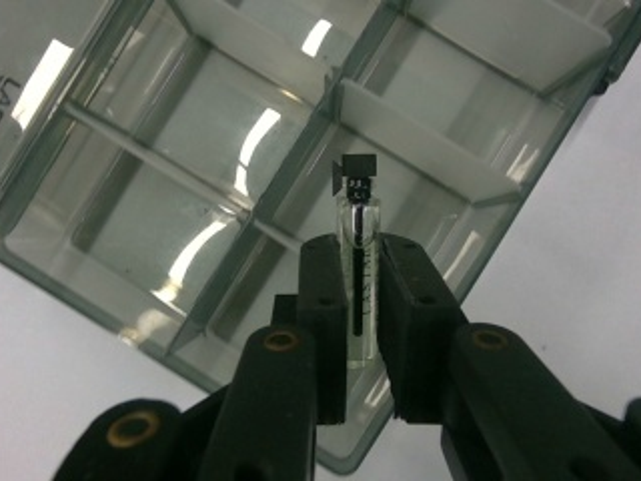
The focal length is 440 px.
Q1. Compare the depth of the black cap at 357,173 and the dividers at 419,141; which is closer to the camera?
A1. The black cap

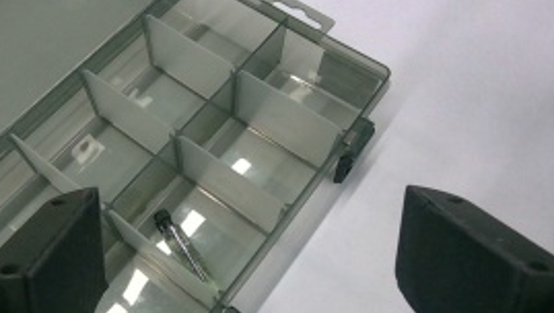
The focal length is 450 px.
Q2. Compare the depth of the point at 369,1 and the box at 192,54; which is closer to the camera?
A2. The box at 192,54

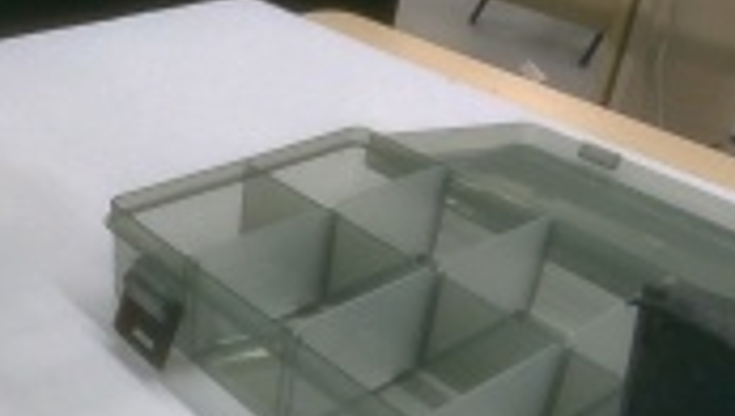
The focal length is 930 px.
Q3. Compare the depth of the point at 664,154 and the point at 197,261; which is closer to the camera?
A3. The point at 197,261

